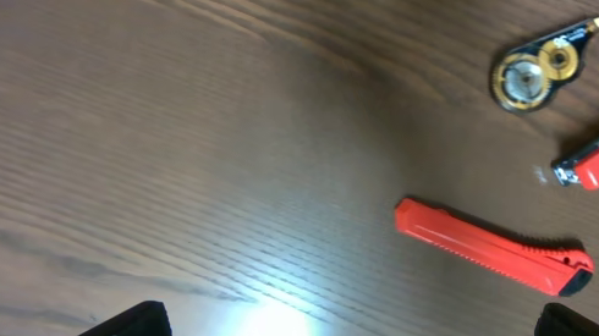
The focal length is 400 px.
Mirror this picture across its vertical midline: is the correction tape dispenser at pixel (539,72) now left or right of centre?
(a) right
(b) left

b

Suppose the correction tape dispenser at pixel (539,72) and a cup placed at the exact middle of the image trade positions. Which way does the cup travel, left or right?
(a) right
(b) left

a

